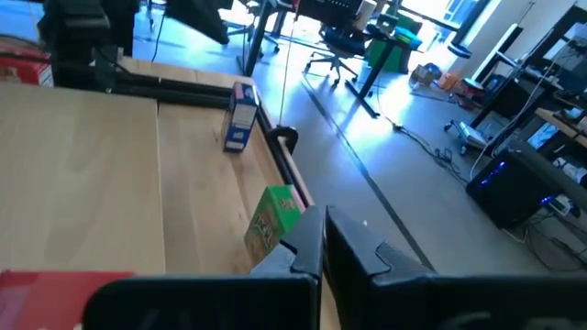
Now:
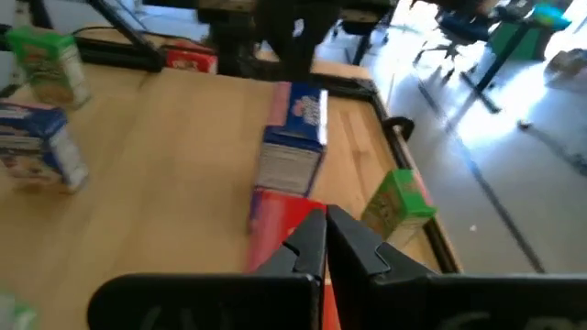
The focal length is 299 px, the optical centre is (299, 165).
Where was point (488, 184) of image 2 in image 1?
[374, 183]
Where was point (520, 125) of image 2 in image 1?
[395, 127]
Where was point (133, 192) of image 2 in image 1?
out of view
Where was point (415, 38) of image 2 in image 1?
[304, 49]
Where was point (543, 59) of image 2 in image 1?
[406, 71]
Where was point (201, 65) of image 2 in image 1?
[25, 73]
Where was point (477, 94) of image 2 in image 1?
[360, 101]
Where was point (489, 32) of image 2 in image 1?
[365, 47]
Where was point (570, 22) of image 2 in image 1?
[421, 42]
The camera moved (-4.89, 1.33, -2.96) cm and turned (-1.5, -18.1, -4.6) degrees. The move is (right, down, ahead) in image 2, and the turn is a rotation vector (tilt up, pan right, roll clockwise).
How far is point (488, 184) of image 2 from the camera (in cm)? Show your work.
In image 1: (374, 183)
Lens distortion: small
Corrected for the turn = (374, 183) rotated by (1.5, 18.1, 4.6) degrees = (485, 188)
Disparity in y = 188 − 184 = 4 px, too small to triangulate
Depth by eye ≈ 212.9 cm
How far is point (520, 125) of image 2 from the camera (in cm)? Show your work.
In image 1: (395, 127)
Lens distortion: small
Corrected for the turn = (395, 127) rotated by (1.5, 18.1, 4.6) degrees = (520, 125)
Disparity in x = 520 − 520 = 0 px, too small to triangulate
Depth by eye ≈ 289.1 cm
